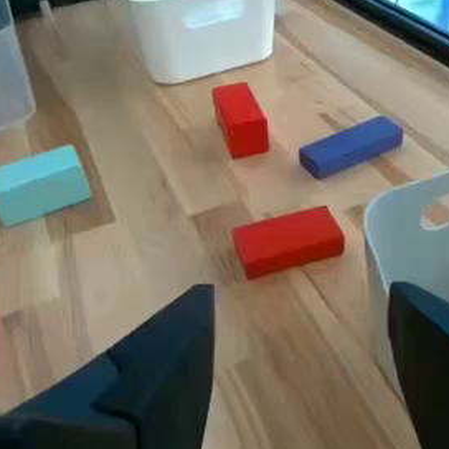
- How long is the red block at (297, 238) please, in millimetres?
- Roughly 61 mm.
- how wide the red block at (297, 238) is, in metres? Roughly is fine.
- Approximately 0.03 m.
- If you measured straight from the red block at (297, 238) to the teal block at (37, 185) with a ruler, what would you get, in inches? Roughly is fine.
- 7 in
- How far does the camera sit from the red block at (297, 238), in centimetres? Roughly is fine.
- It's roughly 31 cm from the lens.
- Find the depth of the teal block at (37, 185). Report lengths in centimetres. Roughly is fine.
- The teal block at (37, 185) sits about 35 cm away.
